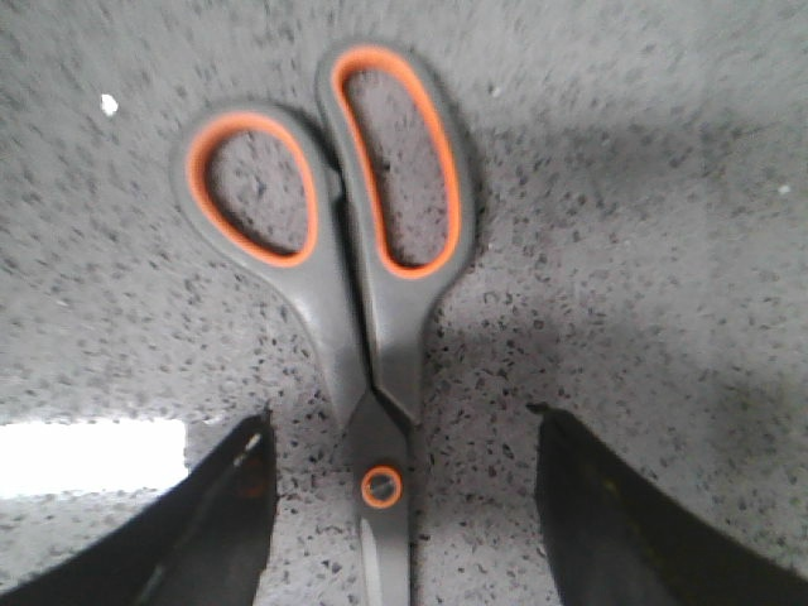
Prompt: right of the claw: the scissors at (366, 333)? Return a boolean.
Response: false

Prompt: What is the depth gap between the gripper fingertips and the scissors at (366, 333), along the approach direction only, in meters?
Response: approximately 0.059 m

